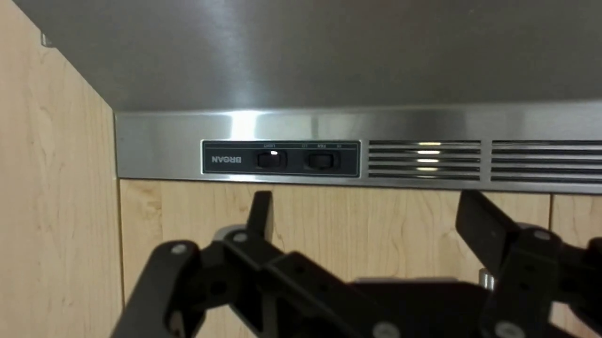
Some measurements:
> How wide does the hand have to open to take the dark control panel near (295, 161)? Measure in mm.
30 millimetres.
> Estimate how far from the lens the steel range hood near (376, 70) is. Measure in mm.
223 millimetres.
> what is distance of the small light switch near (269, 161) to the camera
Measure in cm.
30 centimetres.
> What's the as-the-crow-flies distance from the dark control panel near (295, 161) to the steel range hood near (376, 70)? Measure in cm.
11 centimetres.
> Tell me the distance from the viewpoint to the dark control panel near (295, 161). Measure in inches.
12 inches.
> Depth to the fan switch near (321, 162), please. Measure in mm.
288 millimetres.
